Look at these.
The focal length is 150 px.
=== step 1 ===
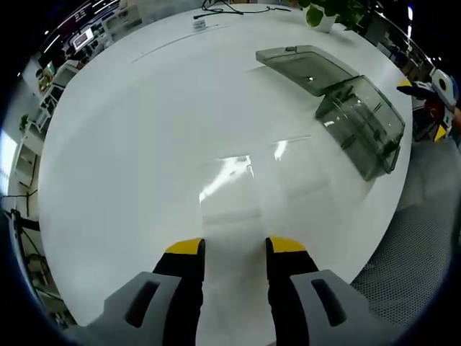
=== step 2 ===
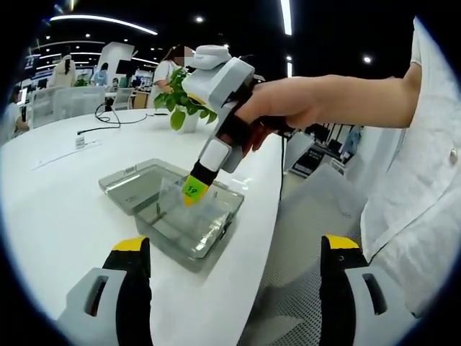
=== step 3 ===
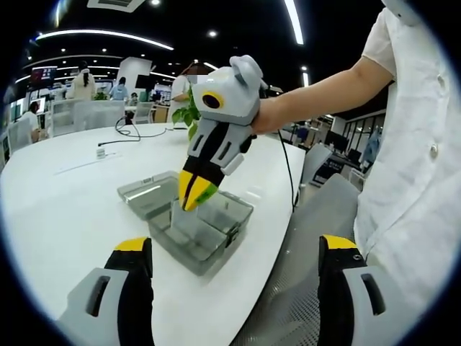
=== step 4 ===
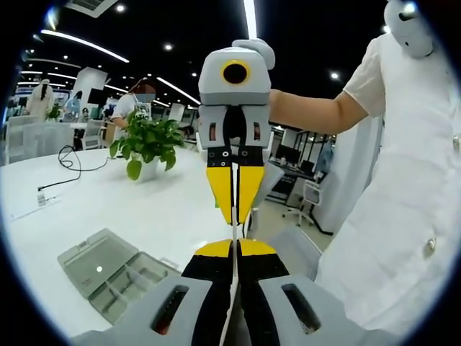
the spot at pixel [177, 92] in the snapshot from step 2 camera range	59.9 centimetres
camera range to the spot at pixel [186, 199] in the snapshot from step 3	18.4 centimetres
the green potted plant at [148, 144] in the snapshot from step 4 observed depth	55.8 centimetres
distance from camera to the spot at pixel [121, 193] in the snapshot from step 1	13.7 centimetres
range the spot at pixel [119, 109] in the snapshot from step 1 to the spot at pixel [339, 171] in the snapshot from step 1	32.9 centimetres
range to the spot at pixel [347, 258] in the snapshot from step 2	6.3 centimetres
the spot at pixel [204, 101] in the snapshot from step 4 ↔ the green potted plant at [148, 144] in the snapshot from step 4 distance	52.0 centimetres
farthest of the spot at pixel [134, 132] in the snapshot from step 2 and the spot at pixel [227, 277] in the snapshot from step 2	the spot at pixel [134, 132] in the snapshot from step 2
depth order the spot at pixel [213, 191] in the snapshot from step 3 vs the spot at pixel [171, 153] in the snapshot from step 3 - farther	the spot at pixel [171, 153] in the snapshot from step 3
